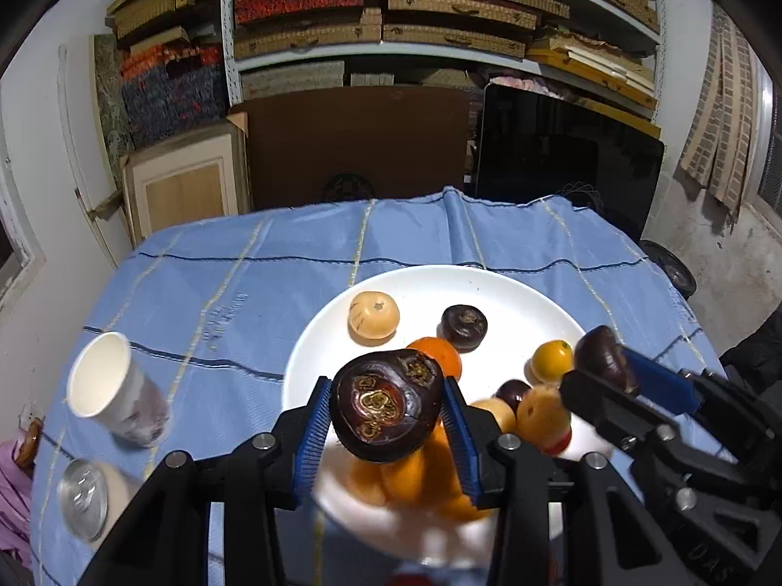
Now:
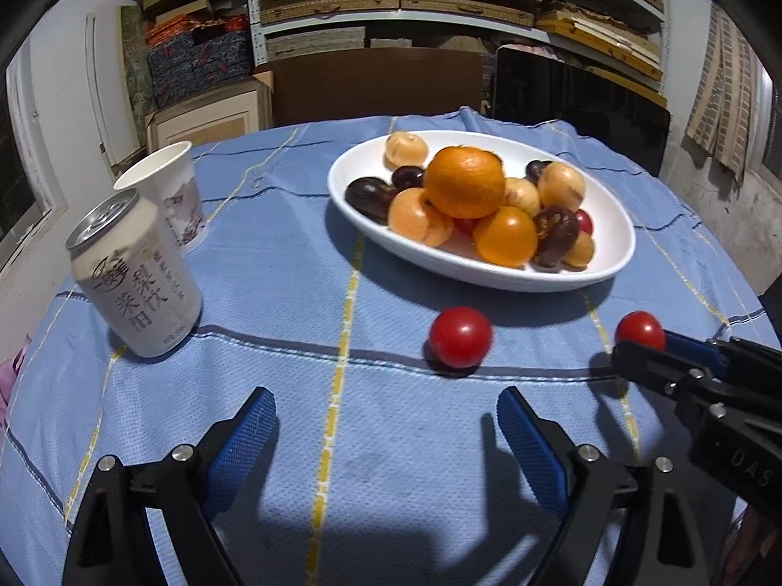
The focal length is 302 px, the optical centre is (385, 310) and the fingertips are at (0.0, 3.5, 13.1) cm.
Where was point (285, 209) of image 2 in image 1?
[241, 398]
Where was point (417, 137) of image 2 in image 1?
[386, 296]
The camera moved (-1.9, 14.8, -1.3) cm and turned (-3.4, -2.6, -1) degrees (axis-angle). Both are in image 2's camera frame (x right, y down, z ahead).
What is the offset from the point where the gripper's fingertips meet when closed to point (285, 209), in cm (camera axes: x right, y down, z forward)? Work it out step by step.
Same point in image 1: (241, 398)
Lens distortion: too large to triangulate
Estimated depth ≈ 24.2 cm
Right of the camera ≈ -8.6 cm
Down from the camera ≈ -8.8 cm
Offset = (right, down, depth) − fingertips = (-8.6, -8.8, 24.2) − (0.0, 3.5, 13.1) = (-8.6, -12.3, 11.1) cm
Is that point where the fingertips would close? no
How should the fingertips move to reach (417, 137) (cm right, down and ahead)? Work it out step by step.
Same point in image 1: (386, 296)
Lens distortion: too large to triangulate
Estimated depth ≈ 26.1 cm
Right of the camera ≈ 3.1 cm
Down from the camera ≈ -17.1 cm
Offset = (right, down, depth) − fingertips = (3.1, -17.1, 26.1) − (0.0, 3.5, 13.1) = (3.1, -20.6, 13.0) cm
Is that point where the fingertips would close? no
